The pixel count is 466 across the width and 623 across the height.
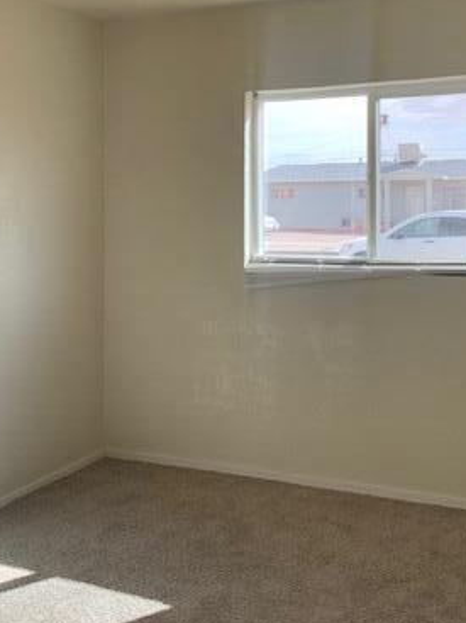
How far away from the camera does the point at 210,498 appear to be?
4011 millimetres

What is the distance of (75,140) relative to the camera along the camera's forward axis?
427 cm

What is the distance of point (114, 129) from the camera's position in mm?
4424

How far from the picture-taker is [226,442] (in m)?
4.35

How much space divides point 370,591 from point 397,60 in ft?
7.55

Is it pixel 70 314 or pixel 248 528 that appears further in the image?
pixel 70 314

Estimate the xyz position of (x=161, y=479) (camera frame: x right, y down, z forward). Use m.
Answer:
(-0.36, 0.85, 4.29)

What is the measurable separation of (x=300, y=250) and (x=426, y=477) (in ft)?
4.10

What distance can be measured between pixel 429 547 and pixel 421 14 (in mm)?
2341

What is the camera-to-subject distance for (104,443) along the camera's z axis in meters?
4.70

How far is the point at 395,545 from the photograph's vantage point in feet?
11.3

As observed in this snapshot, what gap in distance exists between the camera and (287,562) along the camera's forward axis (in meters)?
3.30

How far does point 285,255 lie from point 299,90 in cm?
84

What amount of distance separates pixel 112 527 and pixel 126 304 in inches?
50.7

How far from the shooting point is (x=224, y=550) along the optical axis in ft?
11.2

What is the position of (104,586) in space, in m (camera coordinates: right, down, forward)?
(-0.47, 1.00, 3.14)

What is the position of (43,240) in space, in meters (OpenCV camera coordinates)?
(-0.95, -0.36, 4.12)

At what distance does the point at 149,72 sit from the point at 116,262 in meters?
1.05

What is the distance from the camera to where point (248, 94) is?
161 inches
